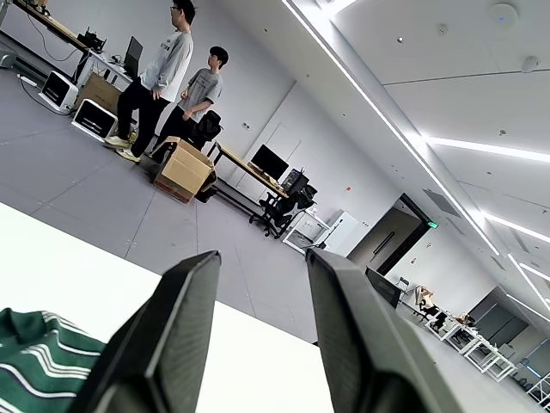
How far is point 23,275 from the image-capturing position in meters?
0.271

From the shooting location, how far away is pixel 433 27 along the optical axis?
79.89 inches

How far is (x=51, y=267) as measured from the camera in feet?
0.998

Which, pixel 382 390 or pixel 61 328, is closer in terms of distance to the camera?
pixel 382 390

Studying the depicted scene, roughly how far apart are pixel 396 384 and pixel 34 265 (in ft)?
1.239

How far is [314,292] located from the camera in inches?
3.45

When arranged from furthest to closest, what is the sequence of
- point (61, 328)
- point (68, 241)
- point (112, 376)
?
point (68, 241) > point (61, 328) > point (112, 376)

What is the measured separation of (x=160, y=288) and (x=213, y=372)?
1.075 feet

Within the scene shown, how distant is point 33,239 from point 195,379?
372mm

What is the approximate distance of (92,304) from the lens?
298 millimetres

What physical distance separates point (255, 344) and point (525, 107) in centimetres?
283.3

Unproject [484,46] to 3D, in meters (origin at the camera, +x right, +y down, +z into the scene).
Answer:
(1.545, -1.311, 1.866)

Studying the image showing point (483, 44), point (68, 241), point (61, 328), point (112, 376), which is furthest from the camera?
point (483, 44)

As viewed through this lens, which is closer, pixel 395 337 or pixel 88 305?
pixel 395 337

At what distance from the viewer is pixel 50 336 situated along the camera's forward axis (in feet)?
0.747

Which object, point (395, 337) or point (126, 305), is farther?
point (126, 305)

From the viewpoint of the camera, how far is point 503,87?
79.90 inches

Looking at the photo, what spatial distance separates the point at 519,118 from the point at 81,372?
3.144 m

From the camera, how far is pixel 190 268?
0.079m

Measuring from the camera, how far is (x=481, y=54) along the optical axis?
192.8cm

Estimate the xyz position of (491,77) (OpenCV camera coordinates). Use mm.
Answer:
(1725, -1183, 2028)

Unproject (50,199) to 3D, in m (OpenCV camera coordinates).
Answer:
(-1.129, -0.146, 1.330)

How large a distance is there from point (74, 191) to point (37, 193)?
204 millimetres
